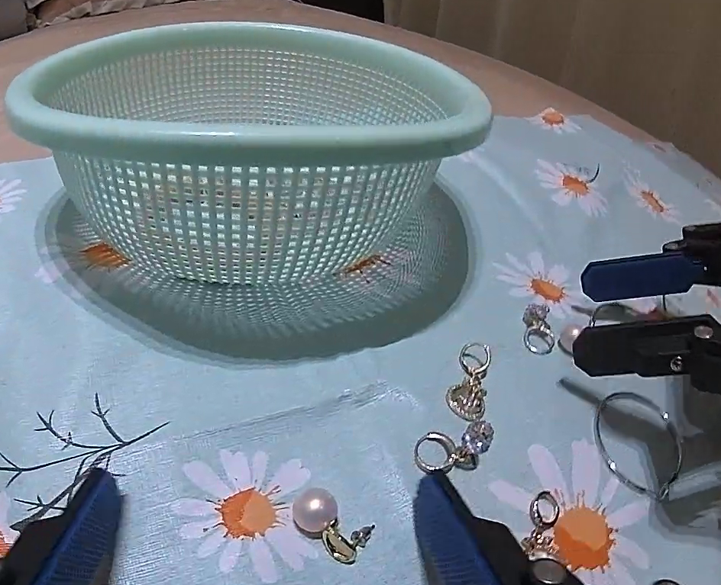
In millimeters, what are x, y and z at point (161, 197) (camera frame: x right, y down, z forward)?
(-57, -29, 127)

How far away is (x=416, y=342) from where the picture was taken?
0.176 m

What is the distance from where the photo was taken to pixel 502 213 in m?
0.269

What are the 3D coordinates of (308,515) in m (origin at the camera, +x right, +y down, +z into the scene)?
(-0.012, 0.059, 0.114)

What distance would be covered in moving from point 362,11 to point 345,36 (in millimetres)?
1597

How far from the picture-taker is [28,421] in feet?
0.373

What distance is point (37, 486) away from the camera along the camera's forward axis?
0.321ft

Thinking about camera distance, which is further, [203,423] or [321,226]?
[321,226]

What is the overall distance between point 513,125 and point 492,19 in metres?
1.159

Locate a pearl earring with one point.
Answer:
(315, 510)

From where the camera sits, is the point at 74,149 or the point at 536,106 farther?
the point at 536,106

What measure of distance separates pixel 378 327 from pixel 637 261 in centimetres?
12.3

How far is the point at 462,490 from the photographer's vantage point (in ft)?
0.424

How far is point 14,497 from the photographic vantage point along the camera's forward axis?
0.092 metres

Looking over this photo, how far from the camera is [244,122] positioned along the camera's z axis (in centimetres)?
28.9

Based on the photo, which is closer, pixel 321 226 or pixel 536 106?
pixel 321 226

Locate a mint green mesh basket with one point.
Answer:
(247, 120)

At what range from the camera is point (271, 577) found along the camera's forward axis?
0.322ft

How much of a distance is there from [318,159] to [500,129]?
0.307 m
